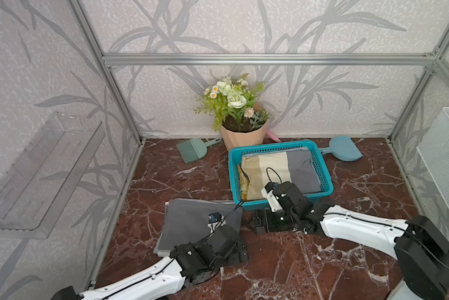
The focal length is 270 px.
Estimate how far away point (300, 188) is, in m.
0.987
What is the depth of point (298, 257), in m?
0.887
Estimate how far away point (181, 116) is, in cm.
119.2
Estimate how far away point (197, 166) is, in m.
1.131
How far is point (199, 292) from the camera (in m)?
0.818
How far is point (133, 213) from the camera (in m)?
0.991
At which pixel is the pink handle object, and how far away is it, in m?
(269, 133), 1.235 m
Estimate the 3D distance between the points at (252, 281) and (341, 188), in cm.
49.0
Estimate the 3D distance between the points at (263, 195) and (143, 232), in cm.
45.8
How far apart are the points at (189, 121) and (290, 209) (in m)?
0.720
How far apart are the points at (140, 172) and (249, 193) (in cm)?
48.6
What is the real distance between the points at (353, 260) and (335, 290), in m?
0.118
